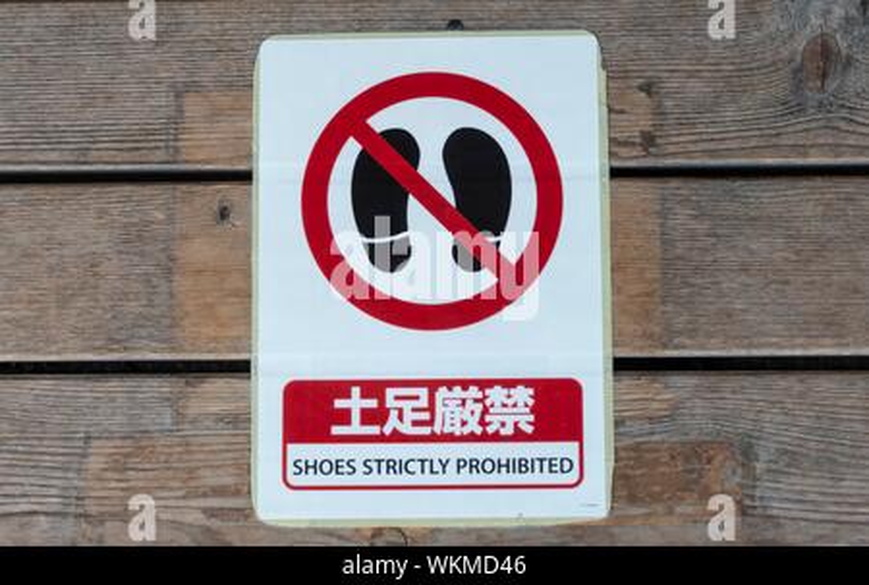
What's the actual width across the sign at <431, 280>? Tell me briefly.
Side to side, the width of the sign at <431, 280> is about 0.215 meters.

